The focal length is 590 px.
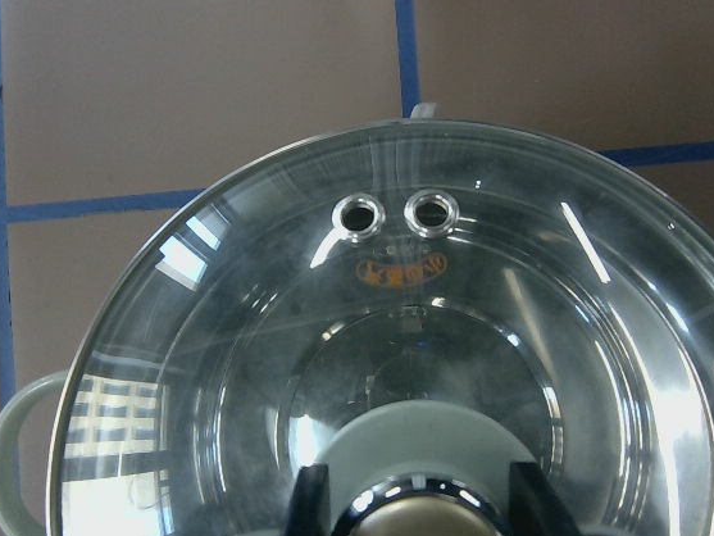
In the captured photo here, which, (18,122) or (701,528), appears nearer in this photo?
(701,528)

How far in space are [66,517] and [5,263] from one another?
21.3cm

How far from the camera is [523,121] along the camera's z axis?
12.83 inches

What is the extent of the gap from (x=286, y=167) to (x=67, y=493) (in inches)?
5.06

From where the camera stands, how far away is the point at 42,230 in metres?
0.353

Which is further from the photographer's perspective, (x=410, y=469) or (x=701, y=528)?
(x=701, y=528)

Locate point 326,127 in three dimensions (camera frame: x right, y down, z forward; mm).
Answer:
(-17, -80, 337)

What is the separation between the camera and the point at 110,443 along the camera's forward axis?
20.5 cm

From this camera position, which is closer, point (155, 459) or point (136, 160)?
point (155, 459)

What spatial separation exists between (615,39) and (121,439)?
31.4 centimetres

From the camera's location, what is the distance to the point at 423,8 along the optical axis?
0.336m

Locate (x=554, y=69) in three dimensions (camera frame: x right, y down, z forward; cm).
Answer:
(11.0, -11.0, 32.6)

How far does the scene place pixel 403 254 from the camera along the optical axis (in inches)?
8.80

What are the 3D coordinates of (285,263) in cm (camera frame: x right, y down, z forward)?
(-2.7, -0.2, 22.2)

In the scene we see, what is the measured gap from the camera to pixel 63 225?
13.83 inches

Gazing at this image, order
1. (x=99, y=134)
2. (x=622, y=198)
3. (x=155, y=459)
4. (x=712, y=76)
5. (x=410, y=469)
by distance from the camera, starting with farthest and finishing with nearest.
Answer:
(x=99, y=134)
(x=712, y=76)
(x=155, y=459)
(x=622, y=198)
(x=410, y=469)

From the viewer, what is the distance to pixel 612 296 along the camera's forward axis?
20.7 centimetres

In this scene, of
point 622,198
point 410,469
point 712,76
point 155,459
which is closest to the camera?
point 410,469

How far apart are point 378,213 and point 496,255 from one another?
0.047 meters

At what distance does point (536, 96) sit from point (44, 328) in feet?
1.017

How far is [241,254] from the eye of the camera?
0.215m

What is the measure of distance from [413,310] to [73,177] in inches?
9.22

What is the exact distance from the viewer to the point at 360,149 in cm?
20.3
